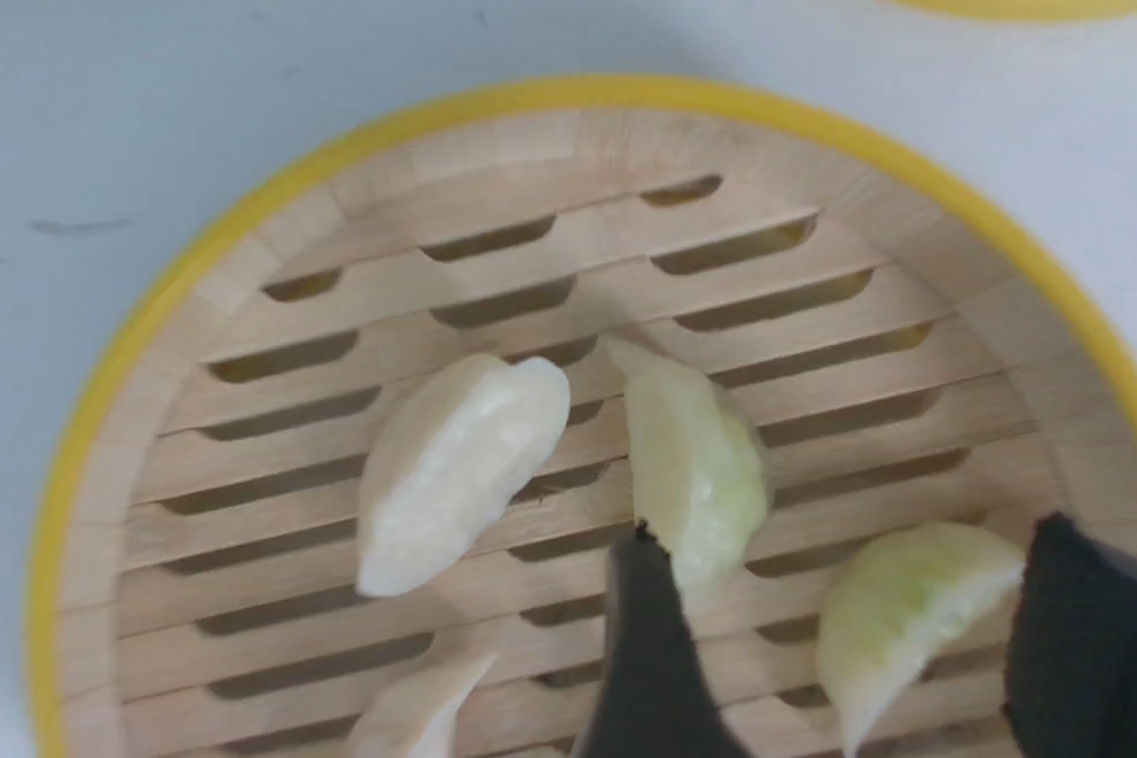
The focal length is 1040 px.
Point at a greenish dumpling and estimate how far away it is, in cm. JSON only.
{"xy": [895, 609], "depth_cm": 21.4}
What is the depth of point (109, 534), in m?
0.236
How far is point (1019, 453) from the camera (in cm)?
22.2
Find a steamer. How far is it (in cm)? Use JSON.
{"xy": [139, 323], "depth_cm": 22.7}
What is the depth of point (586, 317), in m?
0.248
